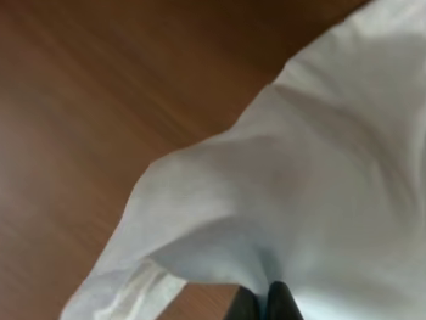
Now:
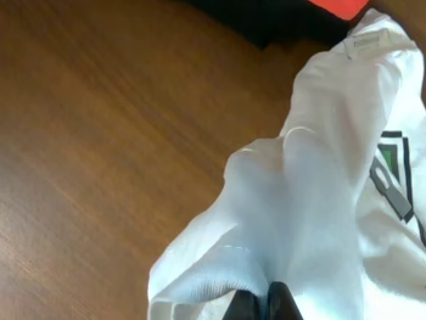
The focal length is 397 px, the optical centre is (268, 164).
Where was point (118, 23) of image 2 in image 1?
out of view
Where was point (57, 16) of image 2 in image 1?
out of view
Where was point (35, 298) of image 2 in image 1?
out of view
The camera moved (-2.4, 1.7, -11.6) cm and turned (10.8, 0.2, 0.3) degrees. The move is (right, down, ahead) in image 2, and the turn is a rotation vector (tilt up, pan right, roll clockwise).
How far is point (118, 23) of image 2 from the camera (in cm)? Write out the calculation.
Match in image 1: out of view, so can't triangulate
Estimated depth ≈ 41.8 cm
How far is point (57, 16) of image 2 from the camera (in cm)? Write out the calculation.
Match in image 1: out of view, so can't triangulate
Estimated depth ≈ 41.7 cm
